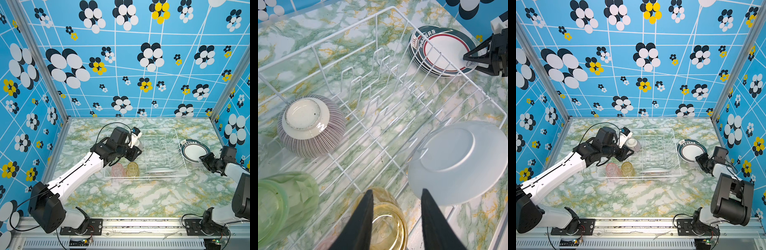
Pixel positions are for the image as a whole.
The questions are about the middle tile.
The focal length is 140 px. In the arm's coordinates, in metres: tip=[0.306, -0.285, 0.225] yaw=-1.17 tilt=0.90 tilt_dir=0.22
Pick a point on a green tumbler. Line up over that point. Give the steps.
Green tumbler: at (259, 208)
Where the gripper would land: (371, 187)
Error right in the image ~ -0.125 m
Error up in the image ~ -0.013 m
Image right, in the arm's axes = (cos(yaw), sin(yaw)) = (cos(-1.17), sin(-1.17)) = (0.390, -0.921)
Image up, in the arm's axes = (-sin(yaw), cos(yaw)) = (0.921, 0.390)
Move = error right * image right + error up * image up = -0.125 * (0.390, -0.921) + (-0.013) * (0.921, 0.390) = (-0.061, 0.110) m
Goal = tip + move = (0.306, -0.285) + (-0.061, 0.110) = (0.245, -0.175) m
Length of the move = sqrt((-0.061)**2 + 0.110**2) = 0.126 m
Lined up already (within 0.02 m)? 0.126 >= 0.02, so no
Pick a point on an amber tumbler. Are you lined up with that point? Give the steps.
Amber tumbler: at (389, 221)
Where the gripper would land: (371, 187)
Error right in the image ~ 0.015 m
Error up in the image ~ -0.033 m
Image right, in the arm's axes = (cos(yaw), sin(yaw)) = (cos(-1.17), sin(-1.17)) = (0.390, -0.921)
Image up, in the arm's axes = (-sin(yaw), cos(yaw)) = (0.921, 0.390)
Move = error right * image right + error up * image up = 0.015 * (0.390, -0.921) + (-0.033) * (0.921, 0.390) = (-0.025, -0.027) m
Goal = tip + move = (0.306, -0.285) + (-0.025, -0.027) = (0.281, -0.312) m
Length of the move = sqrt((-0.025)**2 + (-0.027)**2) = 0.037 m
Lined up (within 0.02 m)? 0.037 >= 0.02, so no
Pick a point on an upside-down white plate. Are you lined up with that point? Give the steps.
Upside-down white plate: at (458, 162)
Where the gripper would land: (371, 187)
Error right in the image ~ 0.114 m
Error up in the image ~ 0.033 m
Image right, in the arm's axes = (cos(yaw), sin(yaw)) = (cos(-1.17), sin(-1.17)) = (0.390, -0.921)
Image up, in the arm's axes = (-sin(yaw), cos(yaw)) = (0.921, 0.390)
Move = error right * image right + error up * image up = 0.114 * (0.390, -0.921) + 0.033 * (0.921, 0.390) = (0.075, -0.092) m
Goal = tip + move = (0.306, -0.285) + (0.075, -0.092) = (0.381, -0.377) m
Length of the move = sqrt(0.075**2 + (-0.092)**2) = 0.119 m
Lined up (within 0.02 m)? 0.119 >= 0.02, so no
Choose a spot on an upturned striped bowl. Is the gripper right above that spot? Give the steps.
Upturned striped bowl: at (311, 125)
Where the gripper would land: (371, 187)
Error right in the image ~ -0.104 m
Error up in the image ~ 0.085 m
Image right, in the arm's axes = (cos(yaw), sin(yaw)) = (cos(-1.17), sin(-1.17)) = (0.390, -0.921)
Image up, in the arm's axes = (-sin(yaw), cos(yaw)) = (0.921, 0.390)
Move = error right * image right + error up * image up = -0.104 * (0.390, -0.921) + 0.085 * (0.921, 0.390) = (0.038, 0.129) m
Goal = tip + move = (0.306, -0.285) + (0.038, 0.129) = (0.344, -0.156) m
Length of the move = sqrt(0.038**2 + 0.129**2) = 0.134 m
Lined up (within 0.02 m)? 0.134 >= 0.02, so no
